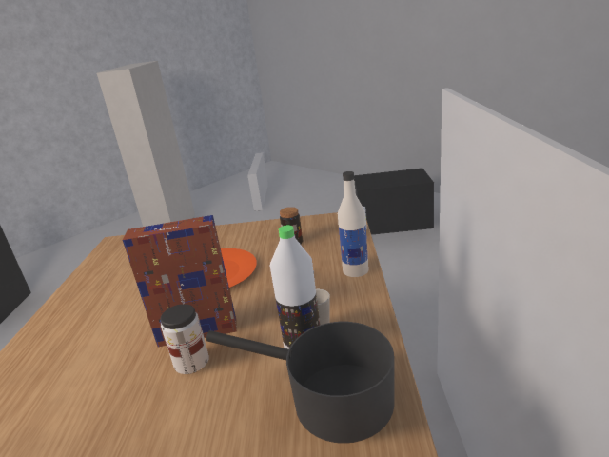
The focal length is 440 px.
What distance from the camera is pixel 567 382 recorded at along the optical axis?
0.868 m

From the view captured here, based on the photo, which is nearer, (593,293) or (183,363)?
(593,293)

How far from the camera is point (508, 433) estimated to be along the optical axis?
1218 mm

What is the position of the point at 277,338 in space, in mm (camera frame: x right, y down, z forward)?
(-65, 265, 1063)

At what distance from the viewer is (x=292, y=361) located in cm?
86.1

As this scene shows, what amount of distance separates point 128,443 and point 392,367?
1.697ft

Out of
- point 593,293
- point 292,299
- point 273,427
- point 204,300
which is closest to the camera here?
point 593,293

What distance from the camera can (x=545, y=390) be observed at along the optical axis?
966 mm

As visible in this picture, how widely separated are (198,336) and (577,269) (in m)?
0.760

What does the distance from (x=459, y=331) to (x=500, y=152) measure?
0.777m

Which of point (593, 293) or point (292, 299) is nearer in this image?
point (593, 293)

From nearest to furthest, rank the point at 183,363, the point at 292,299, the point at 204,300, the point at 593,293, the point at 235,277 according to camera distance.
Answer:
the point at 593,293
the point at 292,299
the point at 183,363
the point at 204,300
the point at 235,277

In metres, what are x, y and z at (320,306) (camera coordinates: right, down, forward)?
(0.036, 0.177, 1.010)

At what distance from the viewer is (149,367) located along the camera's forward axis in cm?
102.4

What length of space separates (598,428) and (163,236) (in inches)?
35.96

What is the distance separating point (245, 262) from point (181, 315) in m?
0.465

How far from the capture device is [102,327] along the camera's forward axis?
1186 mm

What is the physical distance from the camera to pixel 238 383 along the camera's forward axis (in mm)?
944

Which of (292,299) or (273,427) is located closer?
(273,427)

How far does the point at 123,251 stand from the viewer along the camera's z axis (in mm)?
1600

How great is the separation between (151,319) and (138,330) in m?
0.138

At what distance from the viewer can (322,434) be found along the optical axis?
789 mm

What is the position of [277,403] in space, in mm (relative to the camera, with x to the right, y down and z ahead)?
(-54, 349, 883)
